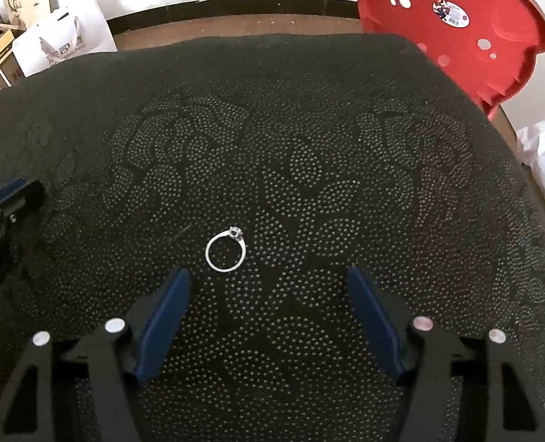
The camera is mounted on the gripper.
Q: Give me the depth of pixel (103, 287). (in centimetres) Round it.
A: Approximately 12 cm.
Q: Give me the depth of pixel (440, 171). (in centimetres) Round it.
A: Approximately 15 cm.
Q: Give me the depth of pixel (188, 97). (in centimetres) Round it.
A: Approximately 18 cm.
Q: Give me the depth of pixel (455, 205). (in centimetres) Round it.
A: Approximately 14 cm.
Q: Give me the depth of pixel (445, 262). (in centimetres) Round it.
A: Approximately 13 cm.
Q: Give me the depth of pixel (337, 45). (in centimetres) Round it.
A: Approximately 21 cm.
